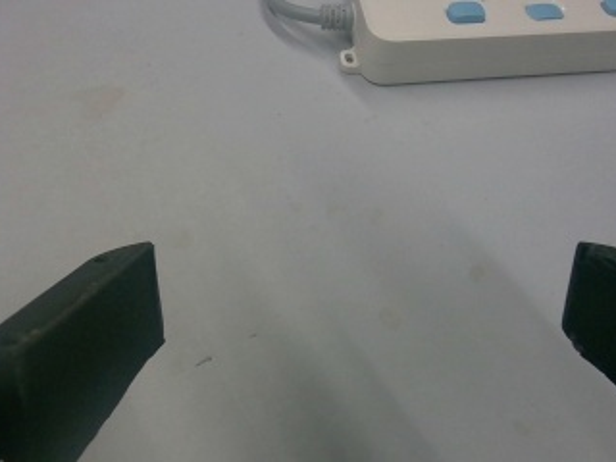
### Let me know the depth of the spot at pixel (x=566, y=99). (in inches) Roughly is fine.
8 in

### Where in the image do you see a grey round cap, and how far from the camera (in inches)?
I can't spot any grey round cap.

### Do you have the strip in sight? Yes or no?
yes

### I need to know which of the spot at pixel (x=407, y=122) and the spot at pixel (x=547, y=403) is farther from the camera.
the spot at pixel (x=407, y=122)

